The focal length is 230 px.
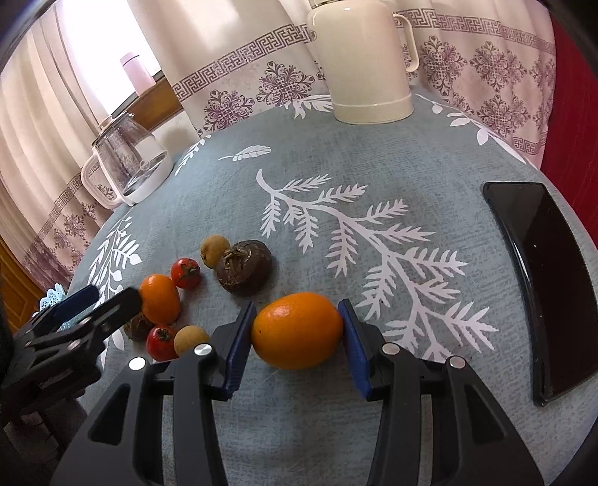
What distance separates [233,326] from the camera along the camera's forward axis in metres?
0.093

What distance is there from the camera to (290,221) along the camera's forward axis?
18.5cm

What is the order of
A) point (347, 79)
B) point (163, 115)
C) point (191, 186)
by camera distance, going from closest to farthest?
1. point (347, 79)
2. point (191, 186)
3. point (163, 115)

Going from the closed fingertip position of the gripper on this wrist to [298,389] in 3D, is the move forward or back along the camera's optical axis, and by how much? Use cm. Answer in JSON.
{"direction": "back", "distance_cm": 2.5}

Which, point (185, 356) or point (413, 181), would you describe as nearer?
point (185, 356)

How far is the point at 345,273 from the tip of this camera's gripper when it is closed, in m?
0.037

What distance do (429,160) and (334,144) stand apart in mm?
113

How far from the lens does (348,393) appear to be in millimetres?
95

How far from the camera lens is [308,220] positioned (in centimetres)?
18.0

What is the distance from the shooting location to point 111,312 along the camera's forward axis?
0.321 ft

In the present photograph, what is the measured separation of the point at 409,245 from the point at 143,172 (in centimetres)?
52.8

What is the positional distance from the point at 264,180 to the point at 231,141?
20.3 centimetres

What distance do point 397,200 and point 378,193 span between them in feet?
0.059

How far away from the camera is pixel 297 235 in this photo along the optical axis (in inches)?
6.85

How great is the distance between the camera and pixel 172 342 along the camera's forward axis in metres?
0.132

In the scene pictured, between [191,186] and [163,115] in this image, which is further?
[163,115]

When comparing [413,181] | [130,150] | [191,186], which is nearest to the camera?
[413,181]

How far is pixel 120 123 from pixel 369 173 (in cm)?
47.8

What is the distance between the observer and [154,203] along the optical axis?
1.111 ft

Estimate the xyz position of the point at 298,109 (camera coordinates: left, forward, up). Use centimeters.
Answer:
(-0.2, 37.6, 25.6)

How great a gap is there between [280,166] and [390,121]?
0.526 ft

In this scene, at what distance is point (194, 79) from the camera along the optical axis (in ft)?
1.284

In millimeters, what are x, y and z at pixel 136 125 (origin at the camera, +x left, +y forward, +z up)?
(341, 349, 258)

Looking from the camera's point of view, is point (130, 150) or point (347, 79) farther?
point (130, 150)

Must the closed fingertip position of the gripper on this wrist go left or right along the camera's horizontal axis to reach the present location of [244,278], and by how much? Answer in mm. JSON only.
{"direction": "left", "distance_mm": 34}

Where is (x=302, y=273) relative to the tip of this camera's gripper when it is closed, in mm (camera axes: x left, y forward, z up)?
(-3, 22, 19)

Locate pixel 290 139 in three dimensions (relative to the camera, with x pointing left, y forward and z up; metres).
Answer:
(0.009, 0.296, 0.149)
